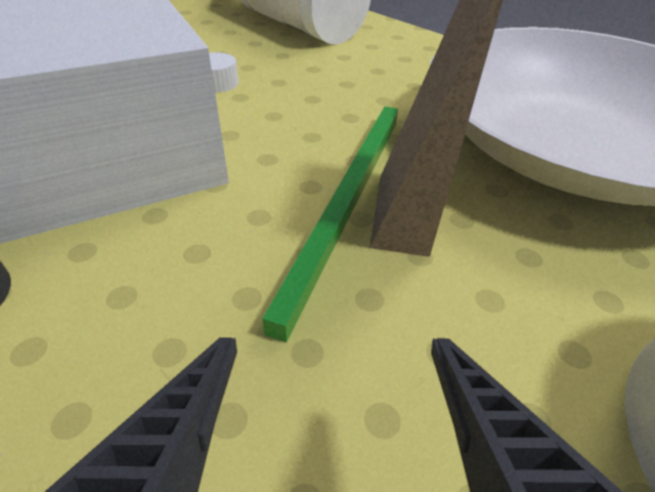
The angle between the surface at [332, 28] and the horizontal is 90 deg.
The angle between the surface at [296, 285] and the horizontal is 0 deg.
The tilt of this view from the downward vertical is 45 deg.
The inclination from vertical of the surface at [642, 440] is 0 deg.
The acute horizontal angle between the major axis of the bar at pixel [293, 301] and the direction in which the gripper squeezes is 71 deg.
